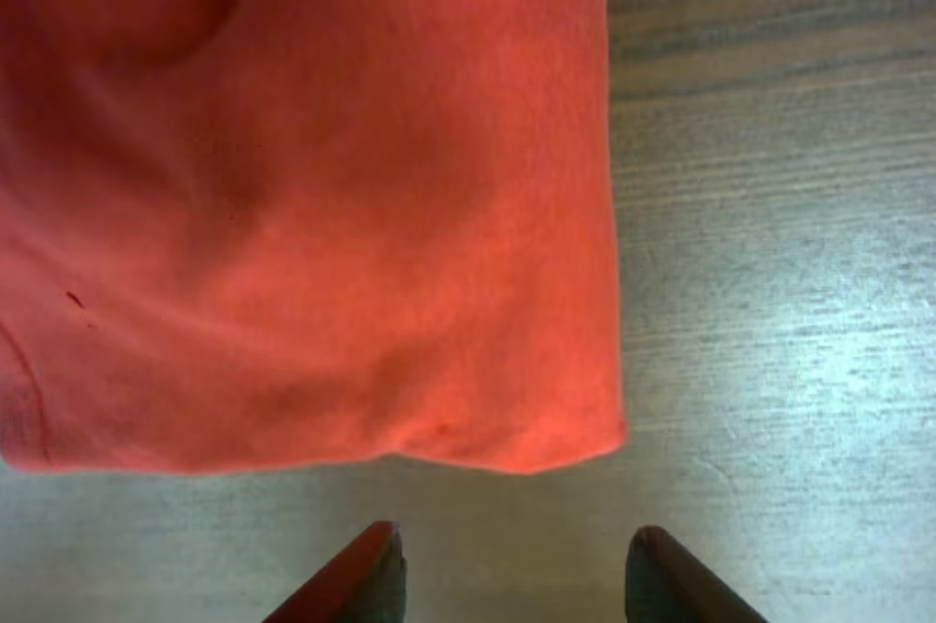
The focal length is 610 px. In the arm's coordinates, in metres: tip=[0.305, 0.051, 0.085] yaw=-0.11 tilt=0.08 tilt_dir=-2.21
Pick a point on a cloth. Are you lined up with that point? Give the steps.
Cloth: at (268, 220)
Going straight down, the gripper lands at: (526, 332)
Gap right in the image ≈ -0.062 m
Gap up in the image ≈ 0.030 m
Image right, in the arm's axes = (cos(yaw), sin(yaw)) = (cos(-0.11), sin(-0.11)) = (0.994, -0.110)
Image up, in the arm's axes = (-sin(yaw), cos(yaw)) = (0.110, 0.994)
Move = gap right × image right + gap up × image up = -0.062 × (0.994, -0.110) + 0.030 × (0.110, 0.994) = (-0.058, 0.037) m
Target = tip + move = (0.305, 0.051) + (-0.058, 0.037) = (0.247, 0.088) m
Length of the move = √((-0.058)² + 0.037²) = 0.069 m
Lined up (within 0.02 m)? 0.069 ≥ 0.02, so no
